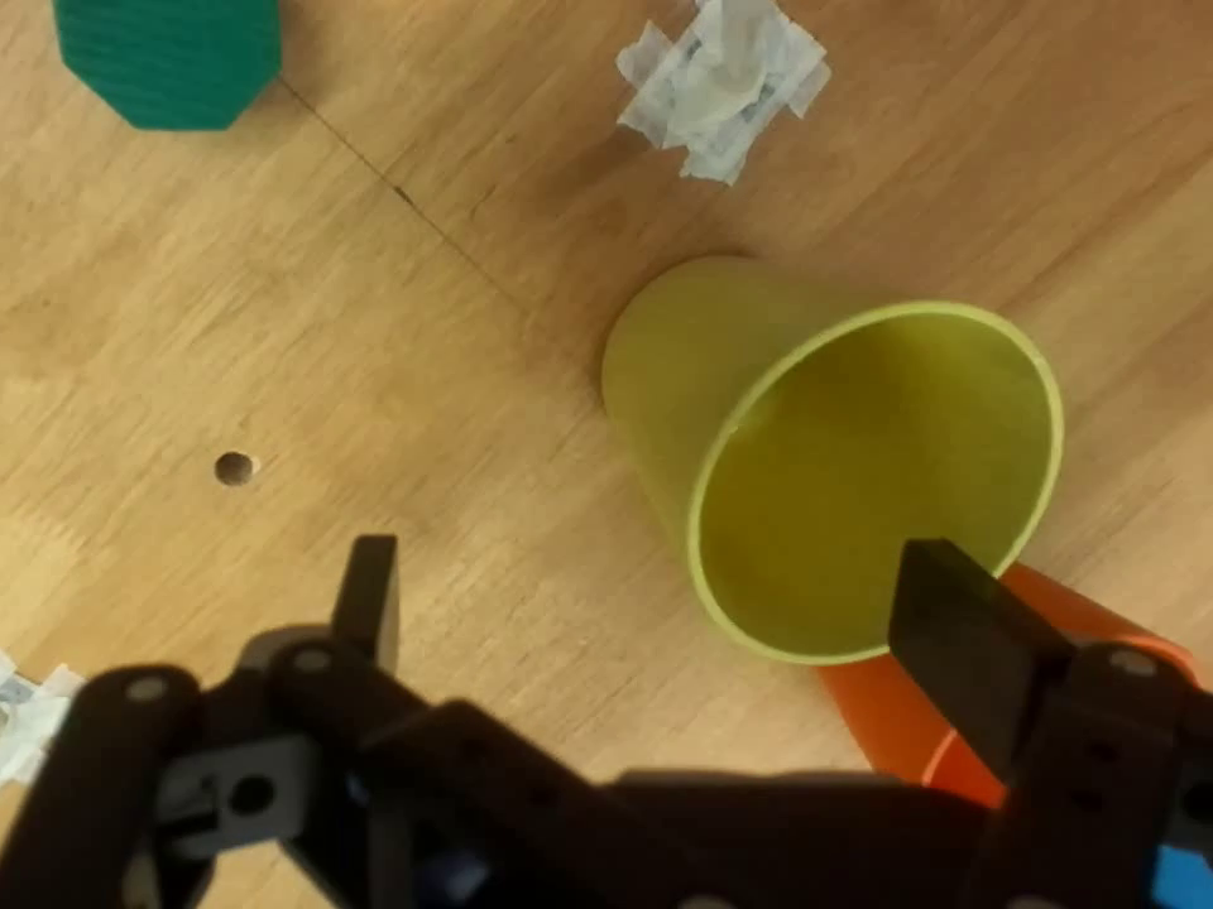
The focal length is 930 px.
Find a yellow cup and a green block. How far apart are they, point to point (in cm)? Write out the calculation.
Yellow cup: at (833, 412), depth ≈ 23.0 cm
Green block: at (176, 58), depth ≈ 16.3 cm
Difference in the image plane ≈ 15.3 cm
Depth difference = 23.0 − 16.3 = 6.7 cm
Straight-line distance = √(difference in the image plane² + depth difference²) = √(15.3² + 6.7²) = 16.7 cm
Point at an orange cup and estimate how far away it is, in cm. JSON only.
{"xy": [911, 742], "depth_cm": 21.9}
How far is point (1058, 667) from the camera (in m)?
0.122
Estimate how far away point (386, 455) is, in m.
0.245
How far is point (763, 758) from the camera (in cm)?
32.3
